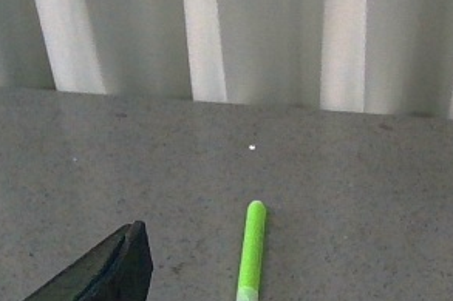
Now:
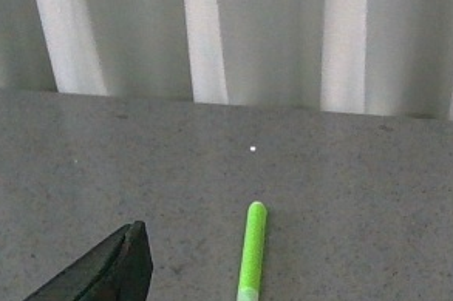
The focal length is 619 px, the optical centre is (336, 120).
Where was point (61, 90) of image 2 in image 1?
[59, 88]
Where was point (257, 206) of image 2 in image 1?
[256, 204]
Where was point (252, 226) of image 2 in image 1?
[251, 225]
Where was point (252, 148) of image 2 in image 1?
[251, 147]
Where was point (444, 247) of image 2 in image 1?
[444, 246]
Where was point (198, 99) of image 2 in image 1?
[197, 97]
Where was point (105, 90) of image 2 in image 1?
[104, 88]
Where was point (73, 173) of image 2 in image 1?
[71, 172]
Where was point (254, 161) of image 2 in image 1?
[253, 159]
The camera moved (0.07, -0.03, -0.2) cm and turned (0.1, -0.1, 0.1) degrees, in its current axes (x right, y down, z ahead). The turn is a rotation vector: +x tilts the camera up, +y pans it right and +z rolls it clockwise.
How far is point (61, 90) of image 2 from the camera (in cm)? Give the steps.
Match in image 1: (59, 88)
Lens distortion: small
Without the rotation = (59, 88) rotated by (-0.1, 0.1, -0.1) degrees = (60, 90)
Shift in x = 60 − 61 = -1 px, too small to triangulate
Depth ≈ 70.4 cm
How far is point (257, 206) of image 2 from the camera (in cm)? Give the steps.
Match in image 1: (256, 204)
Lens distortion: small
Without the rotation = (256, 204) rotated by (-0.1, 0.1, -0.1) degrees = (257, 205)
Shift in y = 205 − 206 = -1 px, too small to triangulate
Depth ≈ 52.0 cm
